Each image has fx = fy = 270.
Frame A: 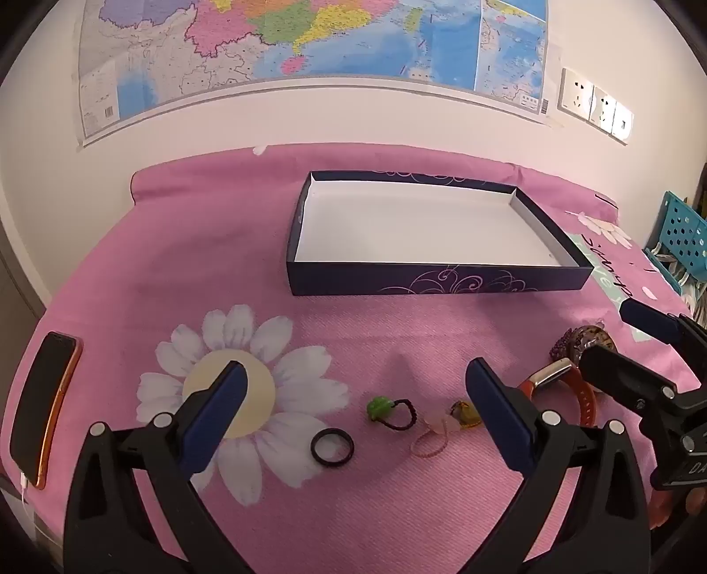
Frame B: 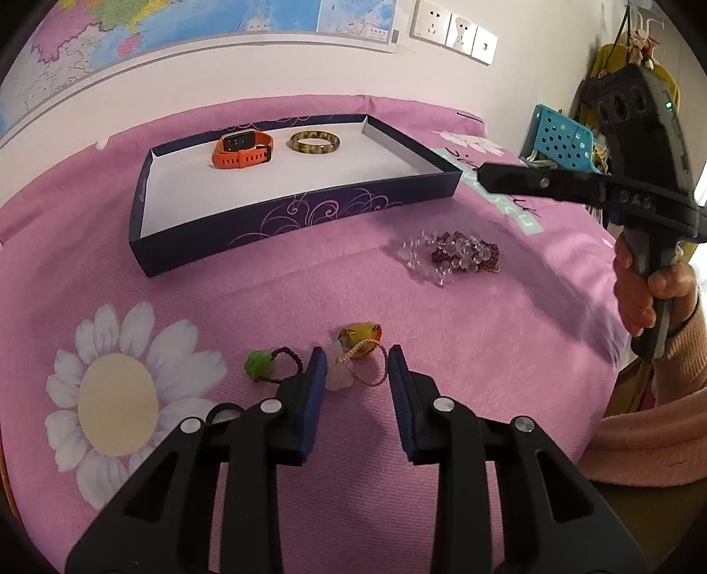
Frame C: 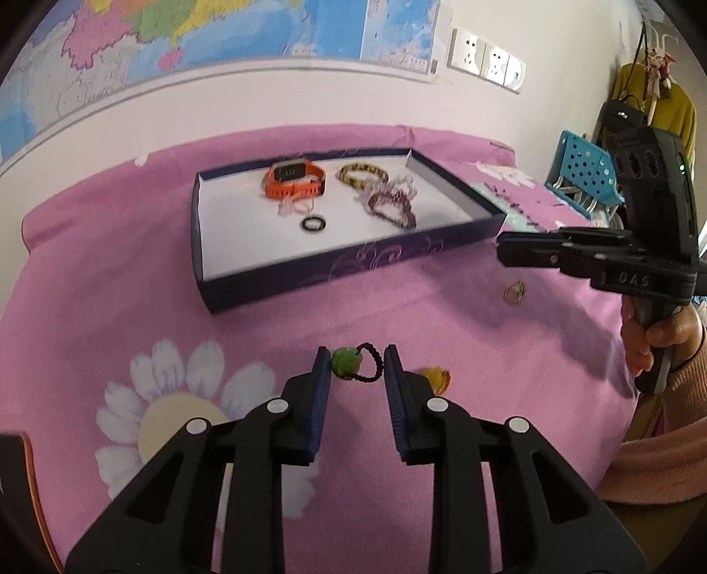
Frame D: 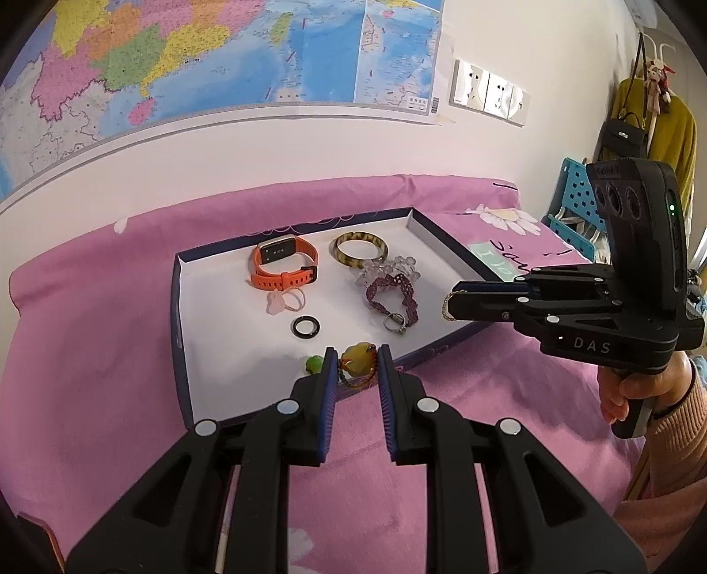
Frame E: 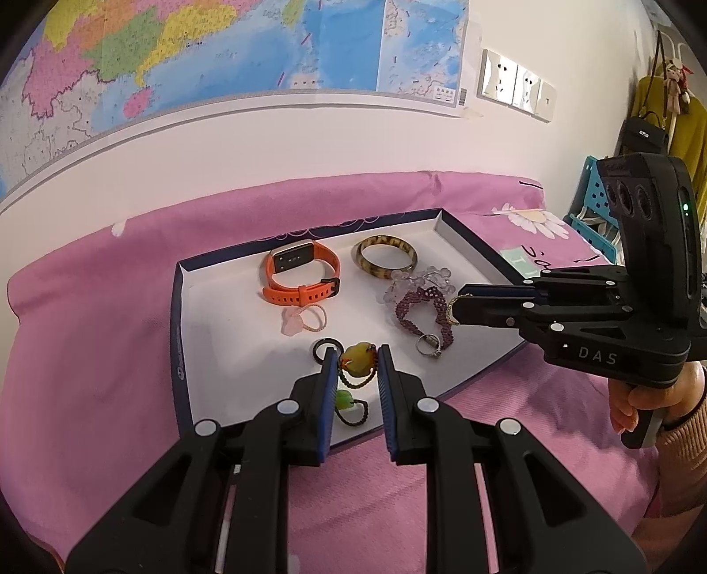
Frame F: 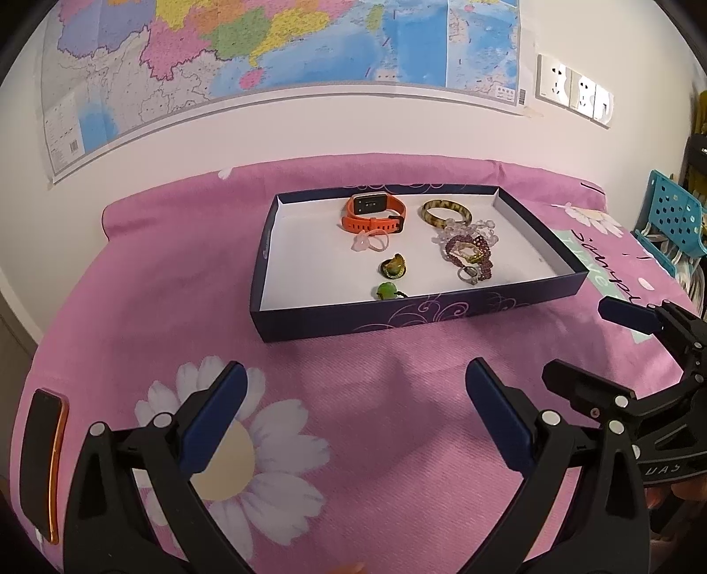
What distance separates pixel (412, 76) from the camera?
roughly 29.6 cm
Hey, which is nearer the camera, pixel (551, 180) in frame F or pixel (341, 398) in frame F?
pixel (341, 398) in frame F
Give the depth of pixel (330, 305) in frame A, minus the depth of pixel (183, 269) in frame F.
-4.8 cm
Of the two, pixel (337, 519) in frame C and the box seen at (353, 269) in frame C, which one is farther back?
the box seen at (353, 269) in frame C
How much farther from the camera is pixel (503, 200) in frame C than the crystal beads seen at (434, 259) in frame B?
15.9 cm
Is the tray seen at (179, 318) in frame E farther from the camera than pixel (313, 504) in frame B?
yes
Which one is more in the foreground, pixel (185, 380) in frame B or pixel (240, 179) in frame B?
pixel (185, 380) in frame B
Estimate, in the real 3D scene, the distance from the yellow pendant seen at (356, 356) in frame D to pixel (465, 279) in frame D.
roughly 22.1 cm
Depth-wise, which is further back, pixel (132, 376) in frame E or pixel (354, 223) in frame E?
pixel (354, 223) in frame E
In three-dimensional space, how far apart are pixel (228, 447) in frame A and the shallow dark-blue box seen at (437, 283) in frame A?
roughly 18.0 cm
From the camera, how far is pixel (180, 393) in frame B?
roughly 10.7 cm
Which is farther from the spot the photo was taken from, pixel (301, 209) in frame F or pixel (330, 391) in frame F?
pixel (301, 209) in frame F
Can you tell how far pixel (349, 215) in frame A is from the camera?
roughly 29.1 cm
